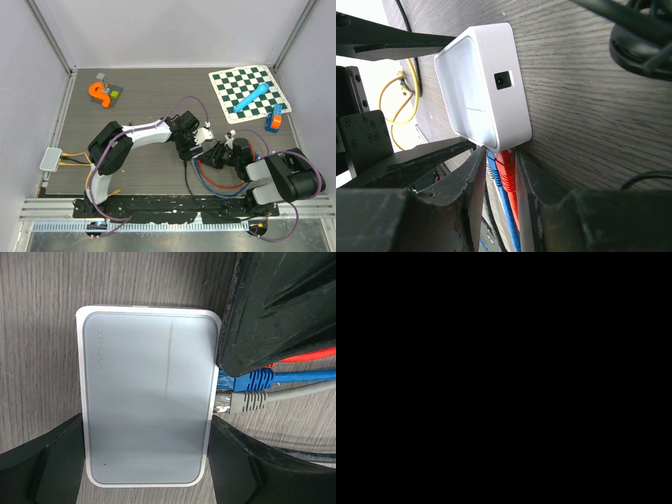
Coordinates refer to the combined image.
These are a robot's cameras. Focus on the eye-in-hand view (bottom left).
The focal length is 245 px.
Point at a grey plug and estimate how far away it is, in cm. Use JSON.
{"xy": [245, 401], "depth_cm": 13.6}
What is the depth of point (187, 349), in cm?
11.7
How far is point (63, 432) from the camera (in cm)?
10.8
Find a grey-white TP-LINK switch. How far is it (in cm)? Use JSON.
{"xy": [146, 399], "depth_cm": 12.5}
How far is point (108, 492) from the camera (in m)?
0.176
